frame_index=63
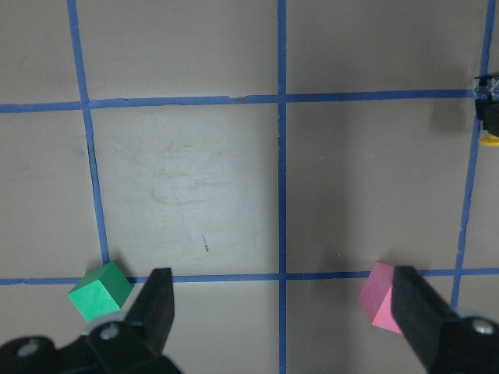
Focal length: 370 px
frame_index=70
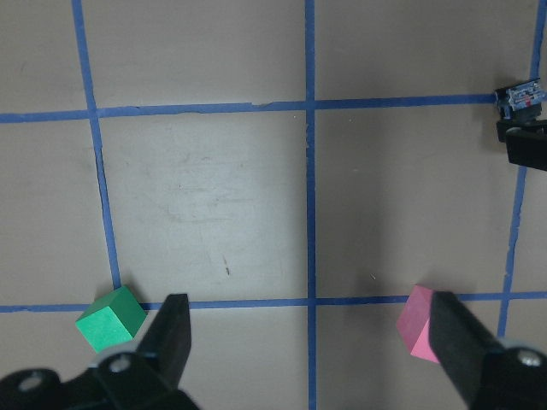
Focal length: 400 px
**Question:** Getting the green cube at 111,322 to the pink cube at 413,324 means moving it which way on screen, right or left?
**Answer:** right

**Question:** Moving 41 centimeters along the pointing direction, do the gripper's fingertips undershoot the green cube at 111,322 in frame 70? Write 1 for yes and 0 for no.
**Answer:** 0

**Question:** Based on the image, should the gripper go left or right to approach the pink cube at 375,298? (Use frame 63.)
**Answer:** right

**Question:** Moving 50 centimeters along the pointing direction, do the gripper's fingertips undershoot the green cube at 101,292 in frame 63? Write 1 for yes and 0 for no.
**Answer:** 0

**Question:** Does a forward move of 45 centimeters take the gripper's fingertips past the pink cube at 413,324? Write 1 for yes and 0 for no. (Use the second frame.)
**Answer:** 1

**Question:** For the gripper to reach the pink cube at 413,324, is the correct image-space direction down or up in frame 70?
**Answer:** down

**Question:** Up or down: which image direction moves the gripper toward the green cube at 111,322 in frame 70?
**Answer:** down

